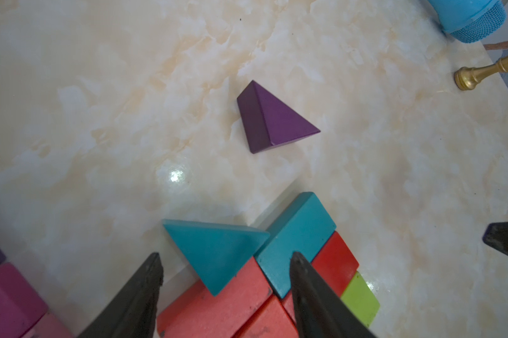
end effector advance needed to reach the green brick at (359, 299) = 2.2cm
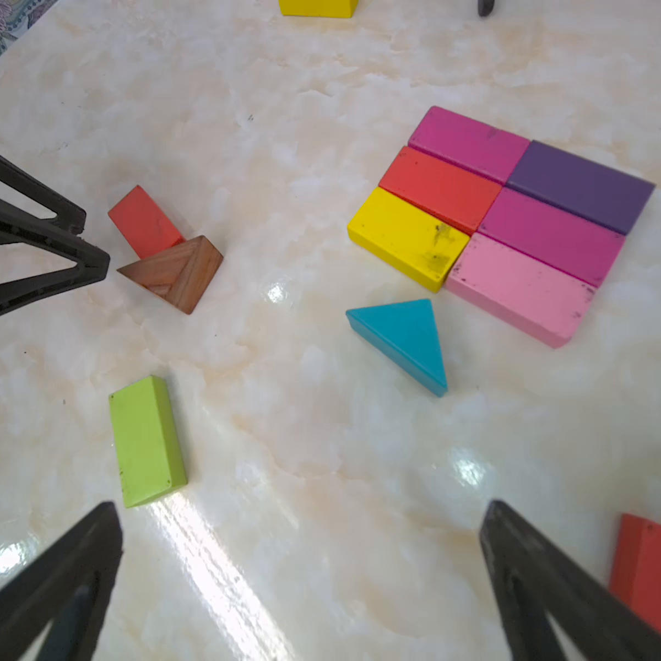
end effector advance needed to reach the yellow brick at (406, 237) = 13.8cm
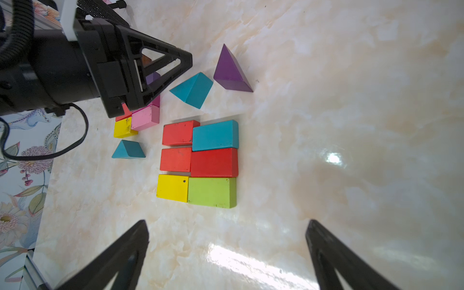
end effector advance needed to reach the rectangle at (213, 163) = 9.6cm
